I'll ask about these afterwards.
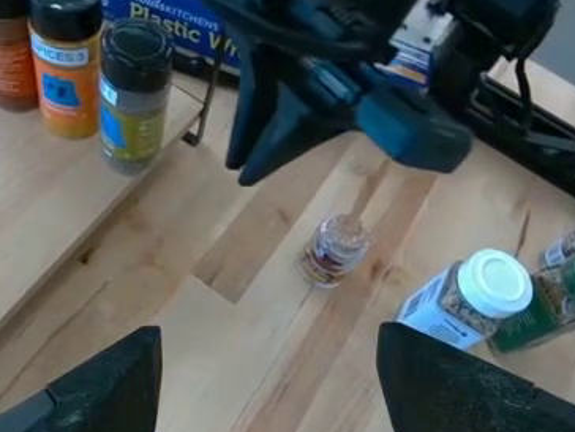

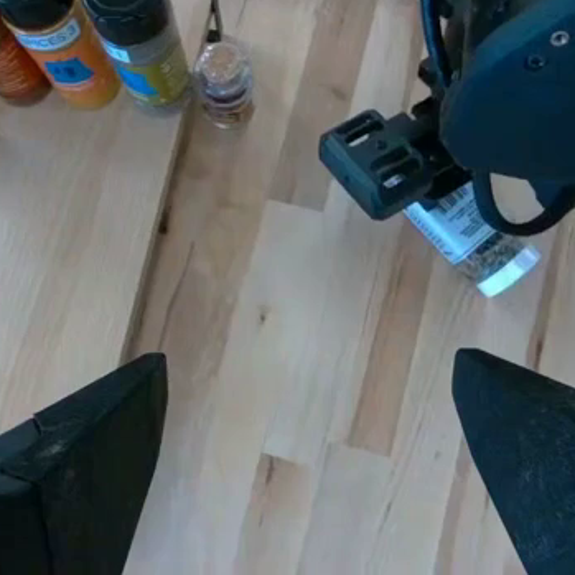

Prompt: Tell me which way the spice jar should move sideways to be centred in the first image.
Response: left

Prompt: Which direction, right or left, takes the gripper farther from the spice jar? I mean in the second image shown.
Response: right

